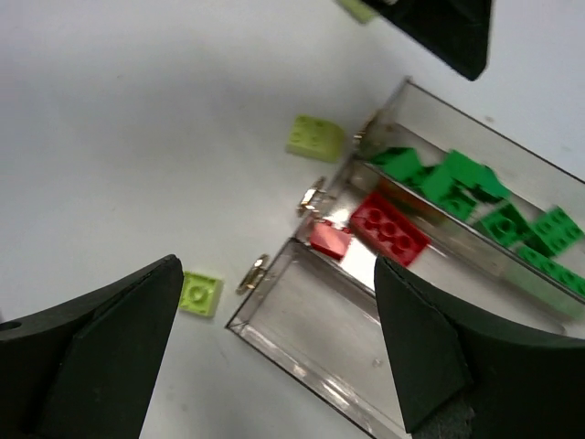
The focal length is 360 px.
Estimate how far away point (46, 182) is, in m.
0.352
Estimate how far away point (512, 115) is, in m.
0.338
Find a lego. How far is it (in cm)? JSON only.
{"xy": [378, 223], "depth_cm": 30.0}
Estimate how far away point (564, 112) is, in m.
0.335
